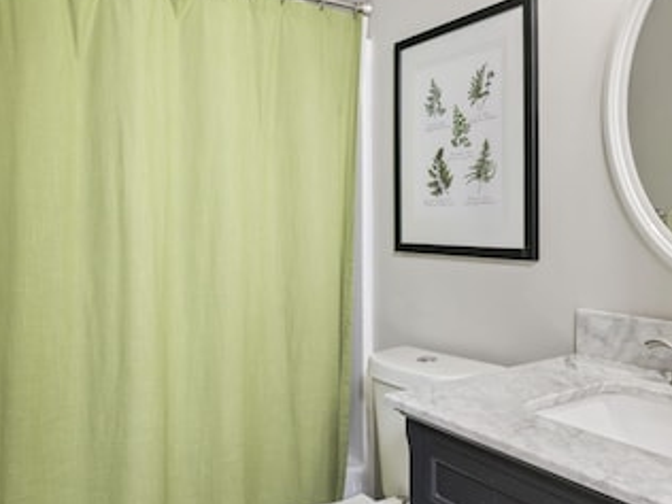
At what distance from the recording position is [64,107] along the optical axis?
157 centimetres

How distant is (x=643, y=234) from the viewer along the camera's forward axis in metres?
1.24

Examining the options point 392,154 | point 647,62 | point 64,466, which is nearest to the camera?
point 647,62

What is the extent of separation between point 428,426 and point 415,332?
0.84m

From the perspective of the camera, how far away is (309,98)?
76.4 inches

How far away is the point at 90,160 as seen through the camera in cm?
162

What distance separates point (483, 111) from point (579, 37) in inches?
13.2

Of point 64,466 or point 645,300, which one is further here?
point 64,466

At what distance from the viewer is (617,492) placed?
0.75 metres

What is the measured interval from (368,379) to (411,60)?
1030 mm

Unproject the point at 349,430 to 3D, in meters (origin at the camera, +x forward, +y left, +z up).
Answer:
(2.14, -0.06, -0.64)

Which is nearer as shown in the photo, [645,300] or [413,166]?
[645,300]

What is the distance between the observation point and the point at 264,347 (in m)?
1.89

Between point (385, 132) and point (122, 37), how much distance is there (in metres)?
0.87

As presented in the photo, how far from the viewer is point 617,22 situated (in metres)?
1.26

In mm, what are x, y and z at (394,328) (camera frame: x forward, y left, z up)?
(1995, -206, -256)

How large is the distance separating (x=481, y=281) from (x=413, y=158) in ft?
1.55

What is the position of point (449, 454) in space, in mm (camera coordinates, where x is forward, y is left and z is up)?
(1030, -202, -350)

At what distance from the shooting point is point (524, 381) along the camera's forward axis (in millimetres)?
1205

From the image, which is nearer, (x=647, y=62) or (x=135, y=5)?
(x=647, y=62)

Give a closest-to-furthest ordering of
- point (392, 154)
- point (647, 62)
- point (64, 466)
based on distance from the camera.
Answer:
1. point (647, 62)
2. point (64, 466)
3. point (392, 154)

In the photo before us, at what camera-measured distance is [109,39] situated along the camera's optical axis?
1.61 m

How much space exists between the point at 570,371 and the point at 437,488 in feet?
1.39
